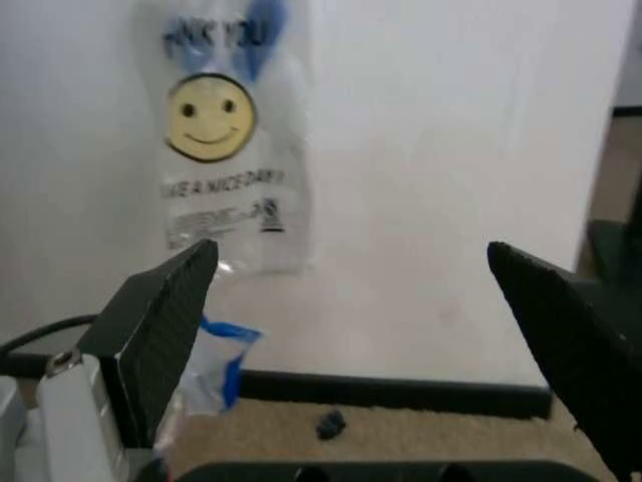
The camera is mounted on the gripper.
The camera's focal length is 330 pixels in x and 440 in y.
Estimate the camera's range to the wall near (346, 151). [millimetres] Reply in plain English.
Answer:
The distance from the camera to the wall near (346, 151) is 468 mm.
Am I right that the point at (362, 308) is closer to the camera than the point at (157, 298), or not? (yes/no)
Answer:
No
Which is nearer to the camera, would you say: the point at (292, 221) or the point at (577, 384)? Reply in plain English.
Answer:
Of the point at (292, 221) and the point at (577, 384), the camera is closer to the point at (577, 384).
